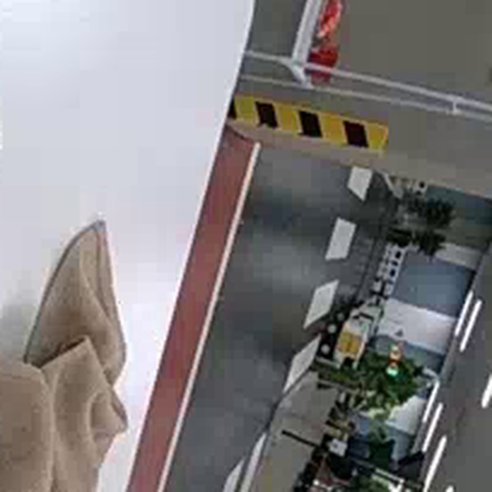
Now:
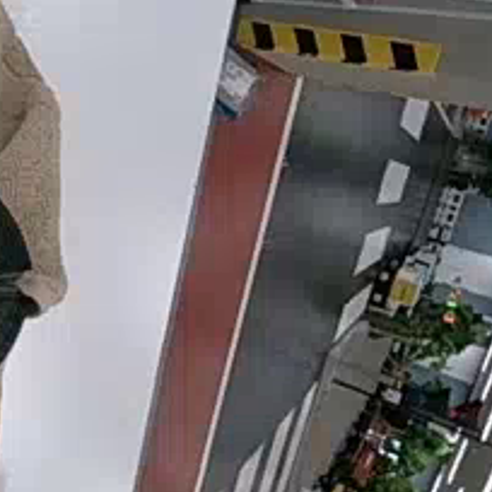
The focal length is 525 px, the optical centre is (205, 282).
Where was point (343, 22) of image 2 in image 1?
[301, 100]
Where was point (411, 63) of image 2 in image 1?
[361, 141]
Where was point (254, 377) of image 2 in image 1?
[205, 429]
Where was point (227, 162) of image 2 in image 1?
hidden
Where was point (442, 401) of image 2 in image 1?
[386, 453]
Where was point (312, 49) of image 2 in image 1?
[272, 121]
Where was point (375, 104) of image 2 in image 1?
[324, 165]
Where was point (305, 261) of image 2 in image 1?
[257, 314]
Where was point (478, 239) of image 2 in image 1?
[418, 295]
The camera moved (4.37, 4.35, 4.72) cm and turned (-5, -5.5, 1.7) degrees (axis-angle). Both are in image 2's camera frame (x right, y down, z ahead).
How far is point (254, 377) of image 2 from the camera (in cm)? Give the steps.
Same point in image 1: (205, 429)
Lens distortion: small
Corrected for the turn = (205, 429) rotated by (5, 5.5, -1.7) degrees = (259, 380)
Parallax in x = 259 − 254 = 5 px, too small to triangulate
Depth ≈ 409.0 cm
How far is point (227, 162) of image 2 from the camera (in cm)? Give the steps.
Same point in image 1: hidden, so can't triangulate
Depth ≈ 252.0 cm
